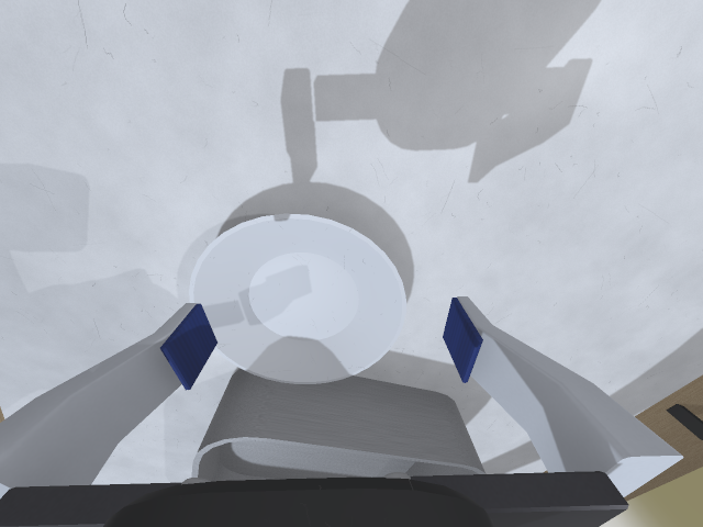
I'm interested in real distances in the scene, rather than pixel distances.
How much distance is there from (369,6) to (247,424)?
27.2cm

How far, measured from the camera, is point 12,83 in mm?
128

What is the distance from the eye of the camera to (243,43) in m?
0.124

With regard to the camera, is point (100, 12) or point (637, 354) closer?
point (100, 12)

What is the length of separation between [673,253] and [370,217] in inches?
9.74

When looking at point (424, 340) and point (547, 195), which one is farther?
point (424, 340)

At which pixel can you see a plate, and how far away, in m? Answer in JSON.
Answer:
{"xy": [299, 299], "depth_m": 0.196}

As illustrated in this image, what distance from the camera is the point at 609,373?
0.866ft

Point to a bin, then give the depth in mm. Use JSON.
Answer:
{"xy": [335, 426], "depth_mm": 200}

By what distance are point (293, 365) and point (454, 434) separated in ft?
0.547

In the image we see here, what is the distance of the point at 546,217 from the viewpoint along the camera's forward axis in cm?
17.5

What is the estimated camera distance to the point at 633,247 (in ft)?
0.623

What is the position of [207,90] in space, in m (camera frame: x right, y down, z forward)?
(-0.079, -0.095, 0.133)

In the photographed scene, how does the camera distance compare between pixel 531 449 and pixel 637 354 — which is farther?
pixel 531 449

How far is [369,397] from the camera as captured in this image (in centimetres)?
23.3

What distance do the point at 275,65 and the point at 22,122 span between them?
0.148 meters

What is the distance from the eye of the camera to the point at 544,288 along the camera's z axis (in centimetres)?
20.5

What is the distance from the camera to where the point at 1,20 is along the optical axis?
4.59 inches

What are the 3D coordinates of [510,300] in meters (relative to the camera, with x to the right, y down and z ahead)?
(0.138, 0.032, 0.210)
